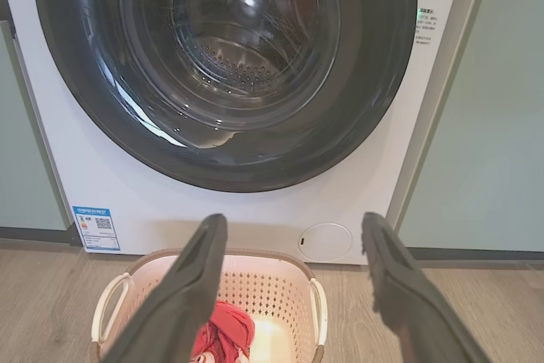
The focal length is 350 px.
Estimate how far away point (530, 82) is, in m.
0.55
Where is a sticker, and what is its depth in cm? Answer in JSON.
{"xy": [92, 218], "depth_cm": 65.5}
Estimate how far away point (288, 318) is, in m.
0.62
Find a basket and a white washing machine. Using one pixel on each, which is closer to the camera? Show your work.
Basket: at (270, 285), depth ≈ 61.1 cm
White washing machine: at (226, 54), depth ≈ 51.5 cm
Compare the depths: 51.5 < 61.1
Answer: white washing machine
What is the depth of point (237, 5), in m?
0.47
